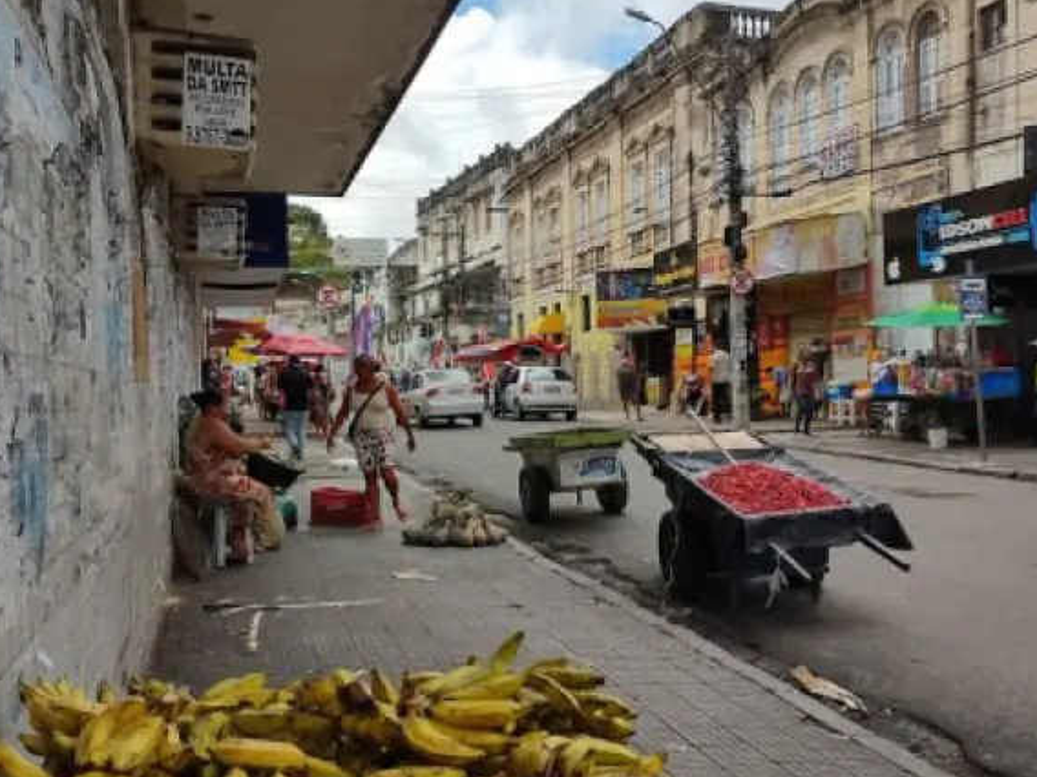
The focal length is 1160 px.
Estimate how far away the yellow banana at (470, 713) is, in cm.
287.1
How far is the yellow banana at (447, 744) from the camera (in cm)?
269.3
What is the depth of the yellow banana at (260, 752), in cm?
254.1
